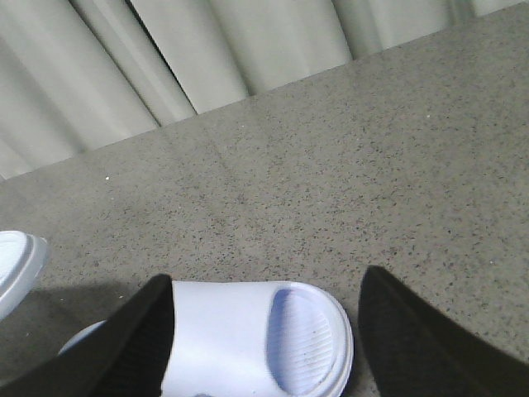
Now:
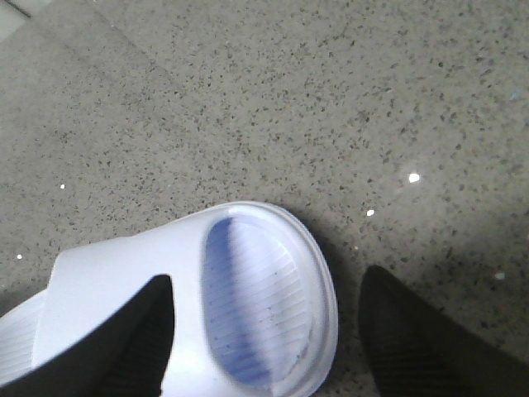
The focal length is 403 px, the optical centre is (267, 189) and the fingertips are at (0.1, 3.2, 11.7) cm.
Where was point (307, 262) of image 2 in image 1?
[339, 325]
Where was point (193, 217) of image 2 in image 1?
[265, 282]
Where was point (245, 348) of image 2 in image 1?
[284, 377]
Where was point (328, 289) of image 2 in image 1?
[349, 343]
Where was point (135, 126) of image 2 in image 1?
[227, 218]
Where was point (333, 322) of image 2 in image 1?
[348, 363]
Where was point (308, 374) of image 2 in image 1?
[326, 393]
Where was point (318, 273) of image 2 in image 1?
[345, 333]
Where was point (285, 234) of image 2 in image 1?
[327, 306]
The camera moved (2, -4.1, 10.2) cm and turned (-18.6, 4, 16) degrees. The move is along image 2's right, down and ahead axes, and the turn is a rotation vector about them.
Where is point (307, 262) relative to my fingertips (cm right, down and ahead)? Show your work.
Match in image 1: (339, 325)
Lens distortion: small
Corrected for the turn = (339, 325) rotated by (18.6, -4, -16) degrees = (323, 171)
Parallax in y = 171 − 262 = -91 px
Pixels from centre = 171 − 189 = -18 px
Depth = (focal length × move down − pixels from centre × move ahead) / parallax = (403 × (-4.1) − (-18) × 10.2) / (-91) = (-1652.3 − (-183.6)) / (-91) = -1468.7 / (-91) = 16.1 cm
Right of the camera = (x − centre x) × depth / focal length = (307 − 267) × 16.1 / 403 = 1.6 cm
Down from the camera = (y − centre y) × depth / focal length = (262 − 189) × 16.1 / 403 = 2.9 cm
Offset = (right, down, depth) − fingertips = (1.6, 2.9, 16.1) − (0.1, 3.2, 11.7) = (1.5, -0.3, 4.4) cm
Between the fingers? no
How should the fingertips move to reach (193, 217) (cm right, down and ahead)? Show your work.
Match in image 1: (265, 282)
Lens distortion: small
Corrected for the turn = (265, 282) rotated by (18.6, -4, -16) degrees = (244, 152)
Parallax in y = 152 − 217 = -65 px
Pixels from centre = 152 − 189 = -37 px
Depth = (focal length × move down − pixels from centre × move ahead) / parallax = (403 × (-4.1) − (-37) × 10.2) / (-65) = (-1652.3 − (-377.4)) / (-65) = -1274.9 / (-65) = 19.6 cm
Right of the camera = (x − centre x) × depth / focal length = (193 − 267) × 19.6 / 403 = -3.6 cm
Down from the camera = (y − centre y) × depth / focal length = (217 − 189) × 19.6 / 403 = 1.4 cm
Offset = (right, down, depth) − fingertips = (-3.6, 1.4, 19.6) − (0.1, 3.2, 11.7) = (-3.7, -1.8, 7.9) cm
Between the fingers? no
